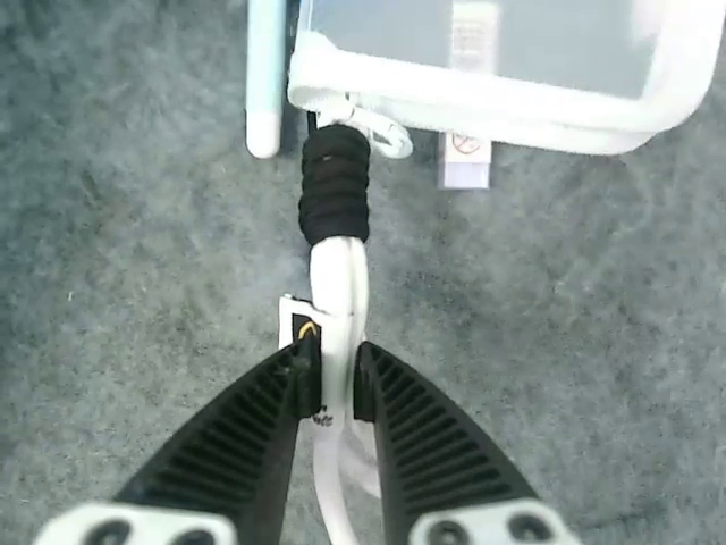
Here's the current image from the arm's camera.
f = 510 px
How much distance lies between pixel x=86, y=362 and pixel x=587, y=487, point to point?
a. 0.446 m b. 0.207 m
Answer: b.
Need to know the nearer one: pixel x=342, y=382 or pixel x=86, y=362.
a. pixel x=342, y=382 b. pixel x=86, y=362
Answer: a.
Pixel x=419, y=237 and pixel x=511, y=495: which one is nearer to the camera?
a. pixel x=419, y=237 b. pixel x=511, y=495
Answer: b.
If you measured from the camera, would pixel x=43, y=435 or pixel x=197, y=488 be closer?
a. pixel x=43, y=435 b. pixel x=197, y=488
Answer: b.
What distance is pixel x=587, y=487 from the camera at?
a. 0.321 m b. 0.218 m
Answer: b.
